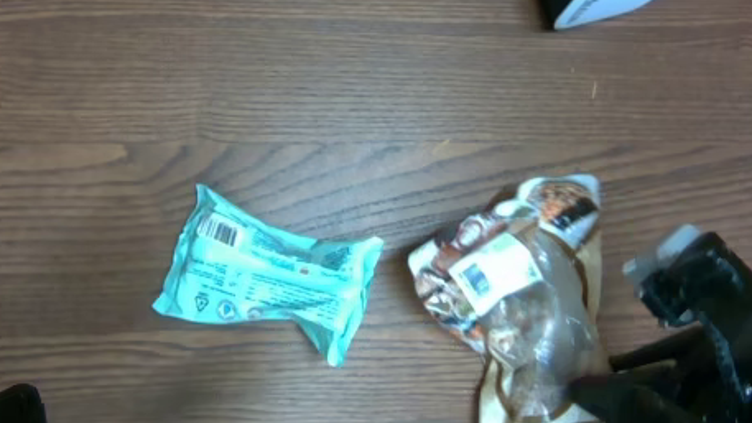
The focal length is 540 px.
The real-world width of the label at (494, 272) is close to 34 mm.
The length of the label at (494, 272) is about 51 mm.
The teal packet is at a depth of 327 mm.
